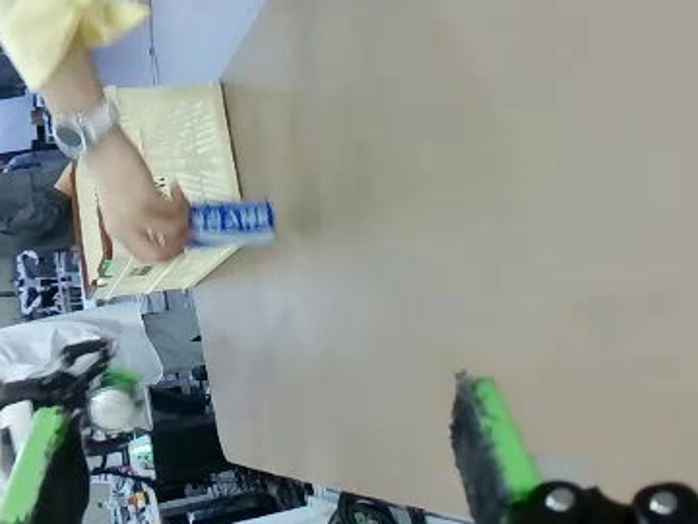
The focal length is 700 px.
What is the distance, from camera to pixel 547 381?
0.464 m

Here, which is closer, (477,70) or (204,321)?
(477,70)

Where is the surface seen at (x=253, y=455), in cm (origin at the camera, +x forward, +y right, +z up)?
(109.2, -15.0, -31.3)

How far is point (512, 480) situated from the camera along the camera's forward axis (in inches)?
4.50

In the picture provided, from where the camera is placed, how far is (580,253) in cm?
42.4

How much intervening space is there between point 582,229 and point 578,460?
0.154m

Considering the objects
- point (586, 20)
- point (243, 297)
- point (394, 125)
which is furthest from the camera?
point (243, 297)

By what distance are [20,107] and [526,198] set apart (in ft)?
15.658

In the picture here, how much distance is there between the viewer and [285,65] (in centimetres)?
78.5

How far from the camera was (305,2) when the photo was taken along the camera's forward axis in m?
0.716

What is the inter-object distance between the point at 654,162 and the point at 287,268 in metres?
0.562

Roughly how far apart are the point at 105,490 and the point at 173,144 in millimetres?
2989

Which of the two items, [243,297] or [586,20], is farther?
[243,297]

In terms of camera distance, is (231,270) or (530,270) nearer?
(530,270)

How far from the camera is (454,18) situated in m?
0.500

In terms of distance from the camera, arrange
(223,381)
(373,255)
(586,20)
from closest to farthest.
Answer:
(586,20) < (373,255) < (223,381)

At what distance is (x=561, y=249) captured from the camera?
0.440m

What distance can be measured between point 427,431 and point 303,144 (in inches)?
13.64

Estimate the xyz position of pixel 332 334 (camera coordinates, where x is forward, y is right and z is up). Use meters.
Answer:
(0.765, -0.017, -0.080)

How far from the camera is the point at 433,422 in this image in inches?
23.64

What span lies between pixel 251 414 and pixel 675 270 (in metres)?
0.813

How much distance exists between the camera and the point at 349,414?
75.0 centimetres

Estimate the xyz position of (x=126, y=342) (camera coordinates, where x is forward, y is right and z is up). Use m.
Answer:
(2.163, -0.711, -0.266)
